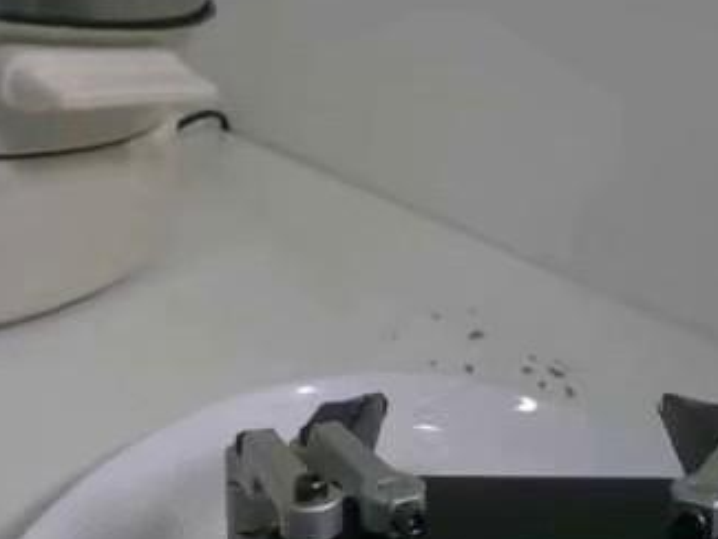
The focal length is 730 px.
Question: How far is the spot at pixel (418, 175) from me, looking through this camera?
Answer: Close to 608 millimeters.

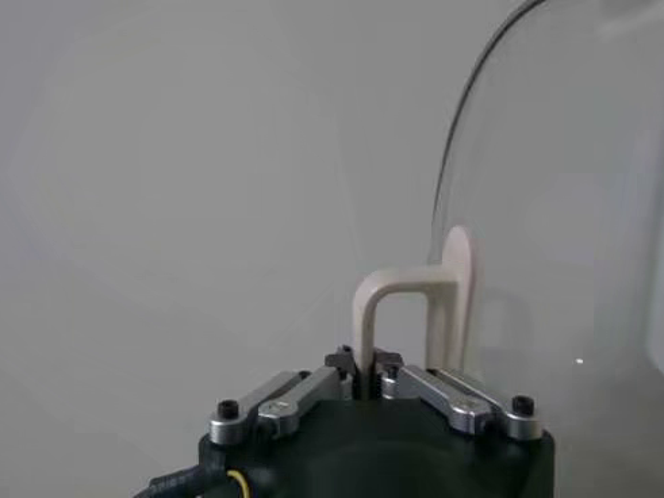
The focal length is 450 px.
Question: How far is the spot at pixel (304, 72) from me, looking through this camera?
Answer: Close to 561 millimeters.

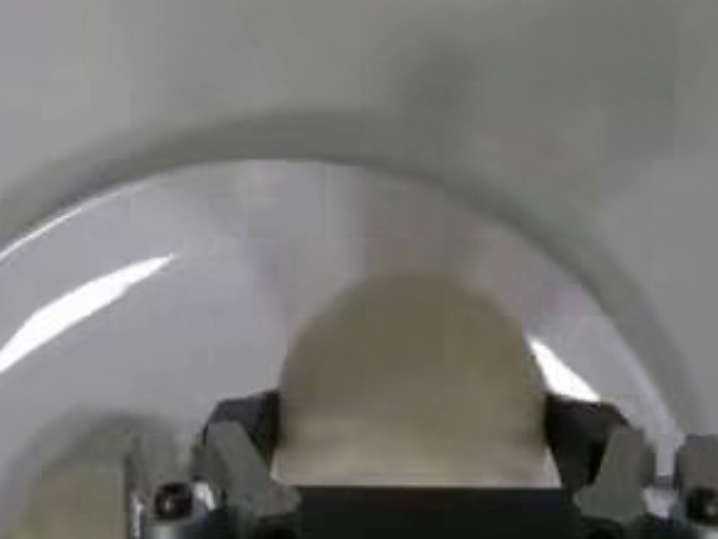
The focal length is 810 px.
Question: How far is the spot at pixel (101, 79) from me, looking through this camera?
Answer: Close to 311 millimeters.

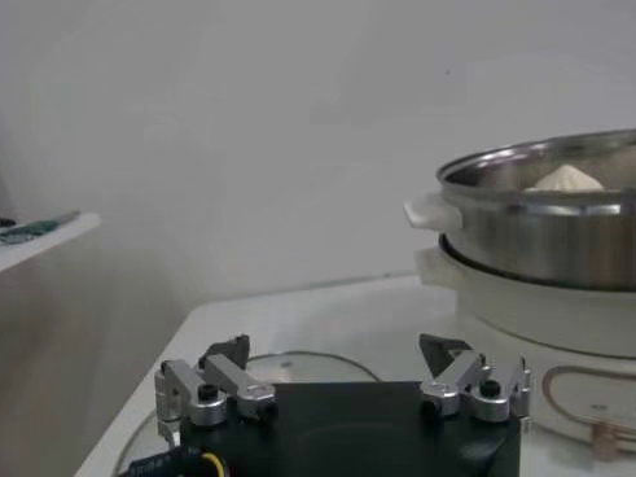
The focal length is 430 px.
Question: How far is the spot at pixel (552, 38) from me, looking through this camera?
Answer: Close to 645 millimeters.

